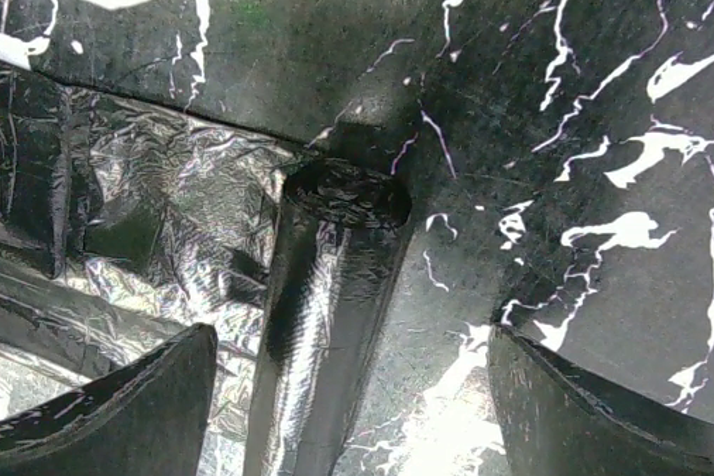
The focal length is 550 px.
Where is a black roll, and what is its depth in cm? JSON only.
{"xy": [343, 212], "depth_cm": 11.5}
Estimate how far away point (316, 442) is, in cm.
15.4
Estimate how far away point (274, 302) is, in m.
0.132
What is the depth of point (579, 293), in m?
0.139
